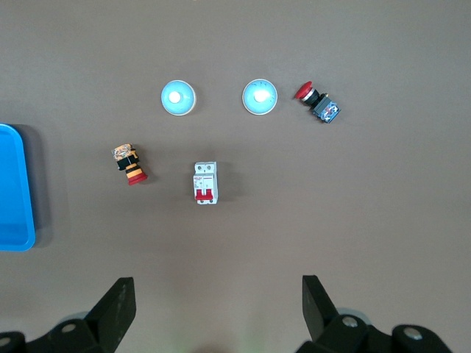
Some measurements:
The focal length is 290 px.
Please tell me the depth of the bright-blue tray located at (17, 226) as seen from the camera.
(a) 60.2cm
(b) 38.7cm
(a) 60.2cm
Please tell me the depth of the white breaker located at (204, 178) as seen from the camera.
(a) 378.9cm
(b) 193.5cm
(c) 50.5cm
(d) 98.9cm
(c) 50.5cm
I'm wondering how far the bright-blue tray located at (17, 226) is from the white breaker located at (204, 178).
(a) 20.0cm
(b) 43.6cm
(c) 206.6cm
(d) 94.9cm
(b) 43.6cm
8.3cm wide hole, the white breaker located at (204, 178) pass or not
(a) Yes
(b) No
(a) Yes
